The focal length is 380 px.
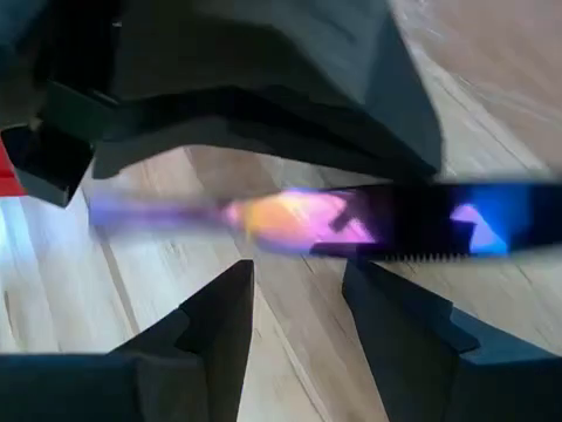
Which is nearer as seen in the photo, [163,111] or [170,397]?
[170,397]

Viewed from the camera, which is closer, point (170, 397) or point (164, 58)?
point (170, 397)

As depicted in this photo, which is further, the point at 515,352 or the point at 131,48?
the point at 131,48

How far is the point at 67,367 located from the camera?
0.110 feet

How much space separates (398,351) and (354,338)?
33 millimetres

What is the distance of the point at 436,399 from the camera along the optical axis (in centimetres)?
6.6

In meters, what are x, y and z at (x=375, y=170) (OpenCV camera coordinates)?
(0.026, -0.011, 0.106)

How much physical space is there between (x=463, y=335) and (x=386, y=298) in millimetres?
20

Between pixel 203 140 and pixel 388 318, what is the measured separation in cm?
7.3

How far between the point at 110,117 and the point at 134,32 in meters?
0.032

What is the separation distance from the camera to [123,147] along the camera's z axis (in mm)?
119

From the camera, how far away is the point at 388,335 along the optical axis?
8.3 centimetres

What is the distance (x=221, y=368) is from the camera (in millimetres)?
63

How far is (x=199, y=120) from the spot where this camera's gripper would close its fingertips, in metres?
0.055

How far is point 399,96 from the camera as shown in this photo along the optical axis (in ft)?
0.309

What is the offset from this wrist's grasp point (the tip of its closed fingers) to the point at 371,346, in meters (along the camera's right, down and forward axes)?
(0.014, 0.014, -0.016)

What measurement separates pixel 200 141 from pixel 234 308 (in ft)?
0.200

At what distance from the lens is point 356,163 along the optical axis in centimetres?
10.7

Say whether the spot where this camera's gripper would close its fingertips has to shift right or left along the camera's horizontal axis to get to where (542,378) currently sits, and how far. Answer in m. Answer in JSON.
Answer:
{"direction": "right", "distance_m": 0.022}

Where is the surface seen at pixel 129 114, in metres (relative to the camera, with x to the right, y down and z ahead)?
(-0.043, -0.027, 0.107)

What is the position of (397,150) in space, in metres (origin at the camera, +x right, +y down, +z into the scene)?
(0.030, -0.015, 0.098)

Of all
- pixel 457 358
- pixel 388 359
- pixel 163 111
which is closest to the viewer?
pixel 457 358

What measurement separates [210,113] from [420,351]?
0.267 ft

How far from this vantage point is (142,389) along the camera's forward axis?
0.034 m

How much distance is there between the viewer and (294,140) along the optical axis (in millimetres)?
112

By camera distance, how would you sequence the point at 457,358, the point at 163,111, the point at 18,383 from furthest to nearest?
the point at 163,111 → the point at 457,358 → the point at 18,383
